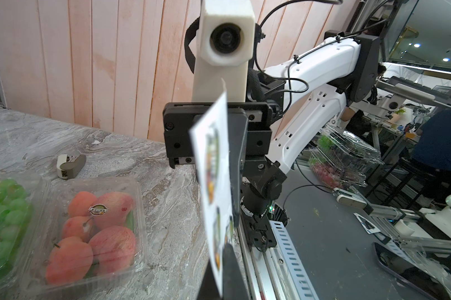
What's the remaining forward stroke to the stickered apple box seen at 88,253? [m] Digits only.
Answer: 0.095
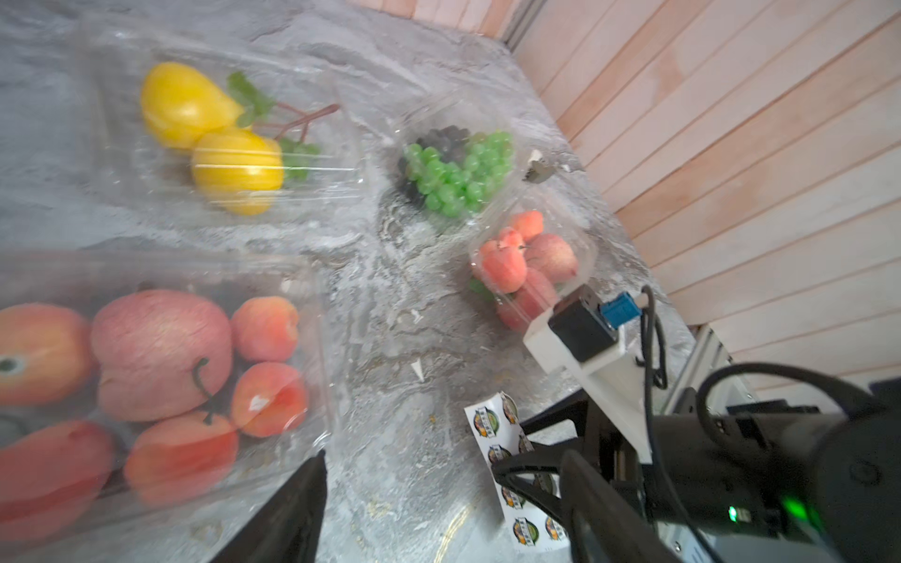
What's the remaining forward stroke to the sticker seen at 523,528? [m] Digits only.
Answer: 0.075
